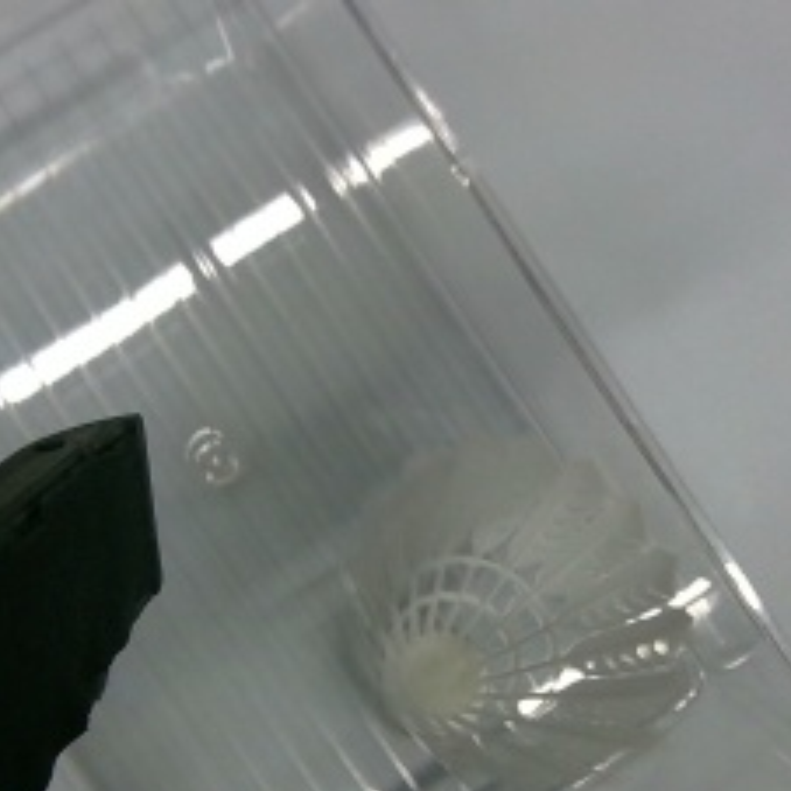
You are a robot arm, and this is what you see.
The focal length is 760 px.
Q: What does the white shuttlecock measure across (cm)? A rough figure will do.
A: 9 centimeters.
